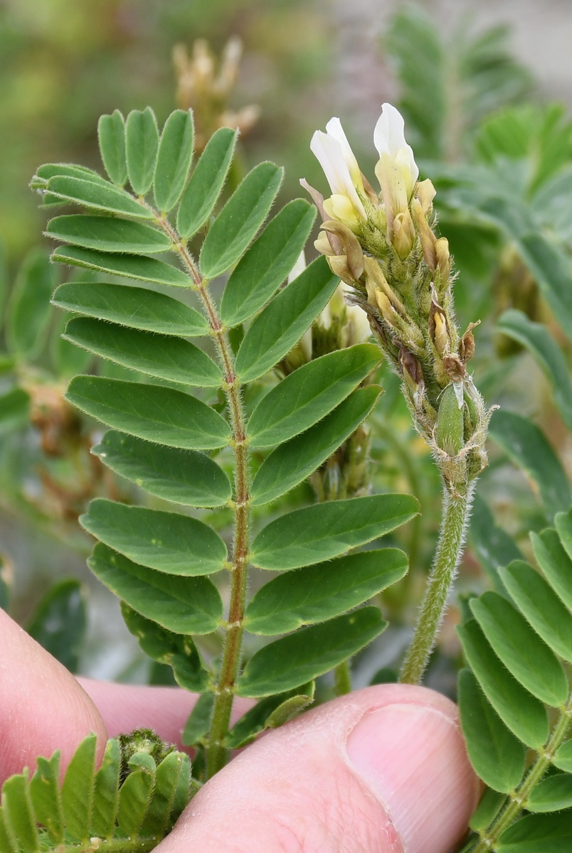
Report the point-to-point distance between the green seed pod seen at (x=449, y=422) and the hairy leaf stem seen at (x=238, y=510). Answer in cm.
Answer:
2.7 cm.
Camera-to-point (x=458, y=728) range?
Options: 8.5 cm | 41.8 cm | 14.5 cm | 24.6 cm
Answer:
14.5 cm
What's the camera's distance to the green seed pod seen at (x=449, y=422)?
Options: 59.1 cm | 13.0 cm | 27.7 cm | 126.1 cm
Answer:
13.0 cm
